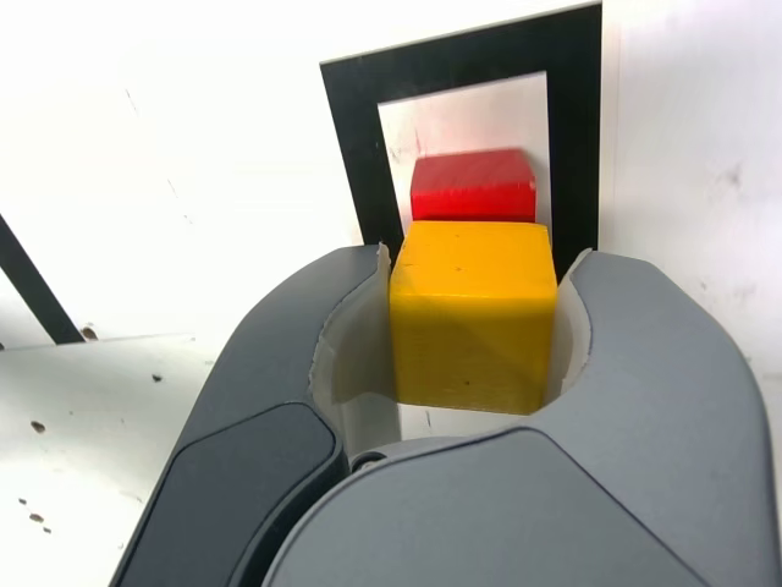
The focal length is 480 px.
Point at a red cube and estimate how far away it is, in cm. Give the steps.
Location: (482, 184)
Edges: (412, 184), (534, 186)
Span in pixels = √((534 - 412)² + (186 - 184)²) = 122 px
Physical span ≈ 4.0 cm
Depth = focal length × physical span / span in pixels = 480 × 4.0 / 122 = 15.7 cm
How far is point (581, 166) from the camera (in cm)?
18.2
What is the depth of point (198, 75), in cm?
18.1
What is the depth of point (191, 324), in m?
0.247
